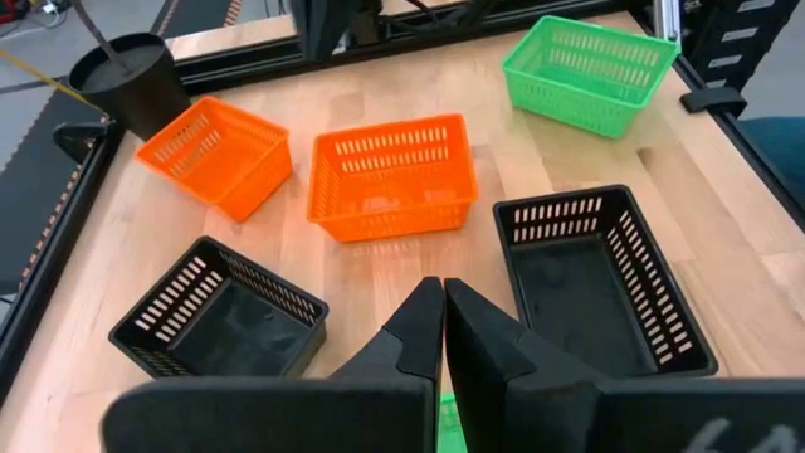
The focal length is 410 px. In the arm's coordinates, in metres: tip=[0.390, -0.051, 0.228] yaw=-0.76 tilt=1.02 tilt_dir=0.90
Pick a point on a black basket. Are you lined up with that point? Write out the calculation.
Black basket: pixel (222, 321)
Where the gripper would land if lowered straight down: below the image
Offset right in the image ≈ -0.219 m
Offset up in the image ≈ 0.114 m
Image right, in the arm's axes = (cos(yaw), sin(yaw)) = (cos(-0.76), sin(-0.76)) = (0.725, -0.689)
Image up, in the arm's axes = (-sin(yaw), cos(yaw)) = (0.689, 0.725)
Move = offset right · image right + offset up · image up = -0.219 · (0.725, -0.689) + 0.114 · (0.689, 0.725) = (-0.080, 0.234) m
Goal = tip + move = (0.390, -0.051) + (-0.080, 0.234) = (0.310, 0.183) m
Distance to move = √((-0.080)² + 0.234²) = 0.247 m
Lined up (within 0.02 m)? 0.247 ≥ 0.02, so no
